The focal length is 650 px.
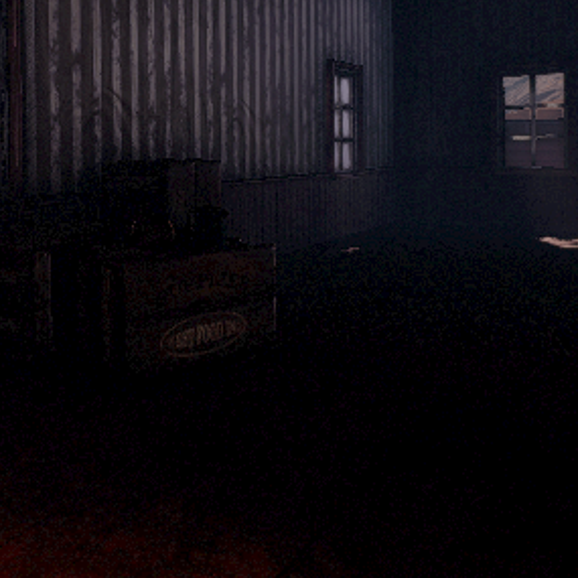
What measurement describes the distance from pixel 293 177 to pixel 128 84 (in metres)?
2.93

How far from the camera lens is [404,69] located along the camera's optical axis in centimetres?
1012

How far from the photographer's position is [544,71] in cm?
934

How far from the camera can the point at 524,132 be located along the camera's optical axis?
29.0m

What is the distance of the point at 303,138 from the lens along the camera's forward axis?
7.78m

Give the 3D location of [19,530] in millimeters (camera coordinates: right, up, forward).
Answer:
(-867, -748, 2121)

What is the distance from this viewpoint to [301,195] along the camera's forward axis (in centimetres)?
779

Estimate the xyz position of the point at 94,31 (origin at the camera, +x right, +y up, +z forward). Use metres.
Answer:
(-1.48, 1.98, 4.55)

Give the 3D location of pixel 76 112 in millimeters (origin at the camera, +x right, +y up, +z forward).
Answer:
(-1580, 1315, 4505)

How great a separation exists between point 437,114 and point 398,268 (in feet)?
14.1

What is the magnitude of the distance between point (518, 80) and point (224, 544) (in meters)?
84.8

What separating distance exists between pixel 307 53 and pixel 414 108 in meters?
3.02

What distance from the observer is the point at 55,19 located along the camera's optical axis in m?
4.19

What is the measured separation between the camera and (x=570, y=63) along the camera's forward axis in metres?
9.09

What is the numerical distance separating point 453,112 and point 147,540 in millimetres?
9001

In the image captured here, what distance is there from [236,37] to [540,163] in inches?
1000

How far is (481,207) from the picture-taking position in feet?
33.0

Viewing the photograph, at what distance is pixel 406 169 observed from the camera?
10416 millimetres
